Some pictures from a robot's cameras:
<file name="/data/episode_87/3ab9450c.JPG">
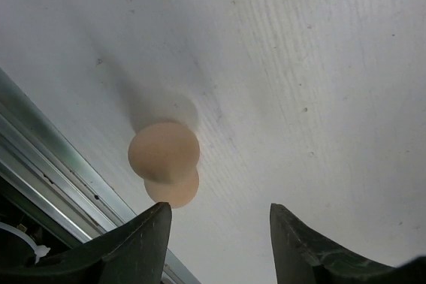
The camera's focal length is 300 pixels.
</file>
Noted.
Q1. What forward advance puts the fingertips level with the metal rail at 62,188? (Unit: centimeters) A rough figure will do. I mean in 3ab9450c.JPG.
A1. 4

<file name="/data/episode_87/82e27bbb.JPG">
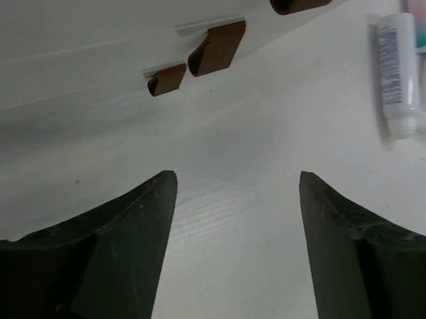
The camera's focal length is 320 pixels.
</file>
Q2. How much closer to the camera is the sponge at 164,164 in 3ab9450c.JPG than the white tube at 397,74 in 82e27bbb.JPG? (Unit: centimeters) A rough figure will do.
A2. 24

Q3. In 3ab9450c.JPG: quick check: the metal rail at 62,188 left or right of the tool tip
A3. left

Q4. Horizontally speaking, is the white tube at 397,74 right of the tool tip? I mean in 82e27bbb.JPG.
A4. Yes.

